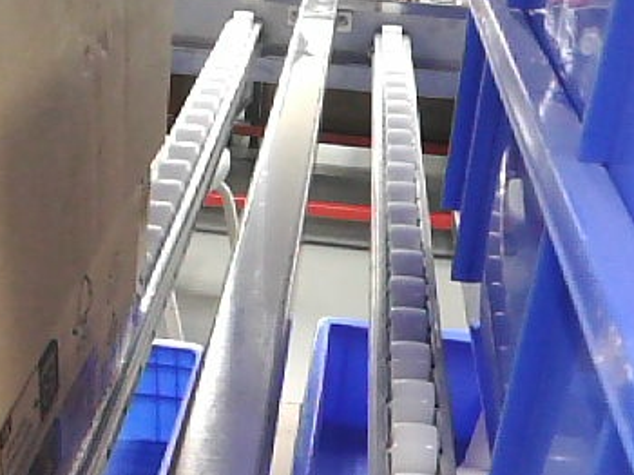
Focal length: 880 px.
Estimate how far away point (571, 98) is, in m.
0.343
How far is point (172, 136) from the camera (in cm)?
70.9
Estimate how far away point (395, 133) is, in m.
0.761
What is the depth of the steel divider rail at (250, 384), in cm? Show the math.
Physical span: about 4.1 cm
Endpoints: (199, 370), (279, 393)
Span in pixels = sqrt((279 - 199)^2 + (393 - 370)^2) = 83 px
Distance from the camera = focal length * physical span / span in pixels = 880 * 4.1 / 83 = 43.5 cm
